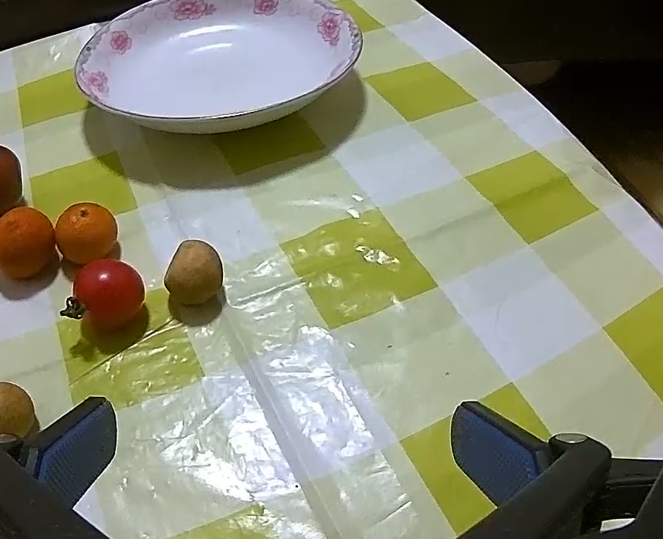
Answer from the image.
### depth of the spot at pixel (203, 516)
18.5 centimetres.

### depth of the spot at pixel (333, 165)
31.1 centimetres.

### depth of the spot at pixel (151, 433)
20.5 centimetres.

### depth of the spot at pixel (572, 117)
88.0 centimetres.

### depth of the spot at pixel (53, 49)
38.1 centimetres.

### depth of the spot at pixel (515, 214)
29.0 centimetres.

